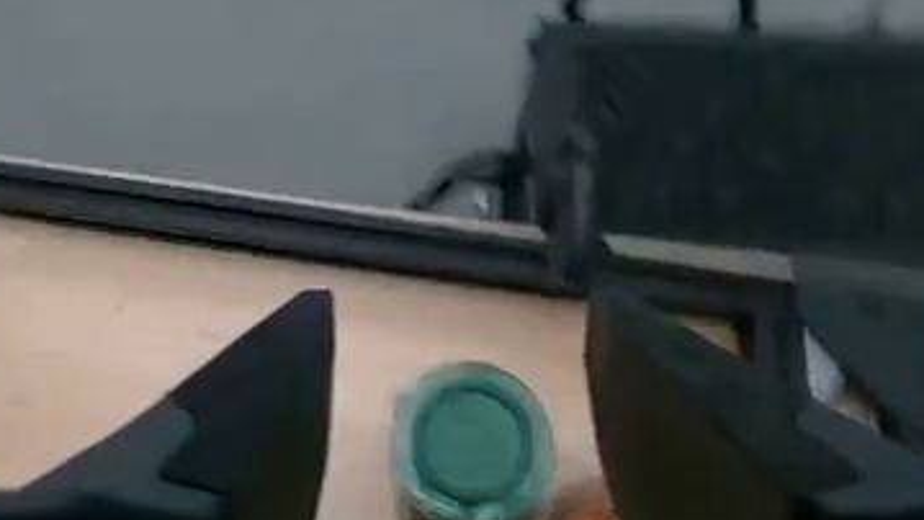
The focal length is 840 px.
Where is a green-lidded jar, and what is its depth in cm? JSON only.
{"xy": [469, 426], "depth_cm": 23.3}
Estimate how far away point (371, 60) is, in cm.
143.3
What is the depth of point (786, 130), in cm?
70.2
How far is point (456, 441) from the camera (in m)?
0.23
